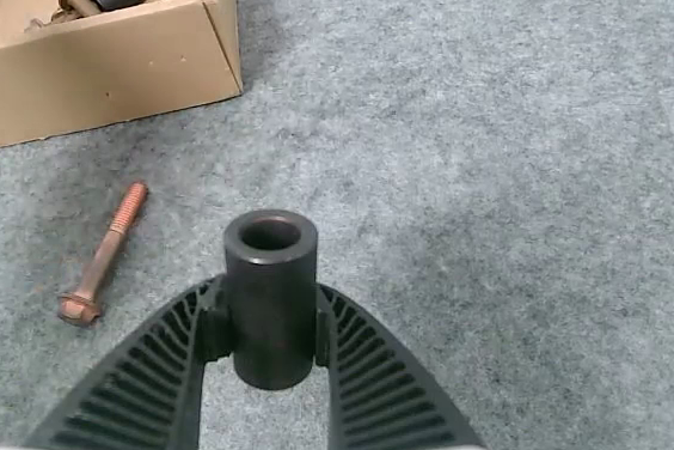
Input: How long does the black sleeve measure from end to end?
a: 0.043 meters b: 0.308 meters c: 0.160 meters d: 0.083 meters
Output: a
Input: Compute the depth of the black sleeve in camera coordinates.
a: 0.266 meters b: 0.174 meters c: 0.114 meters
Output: c
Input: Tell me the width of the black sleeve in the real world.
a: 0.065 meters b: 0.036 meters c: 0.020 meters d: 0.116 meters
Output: c
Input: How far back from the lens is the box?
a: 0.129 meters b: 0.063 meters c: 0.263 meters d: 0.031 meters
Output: c
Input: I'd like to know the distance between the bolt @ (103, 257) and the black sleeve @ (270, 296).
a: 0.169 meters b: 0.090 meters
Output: a
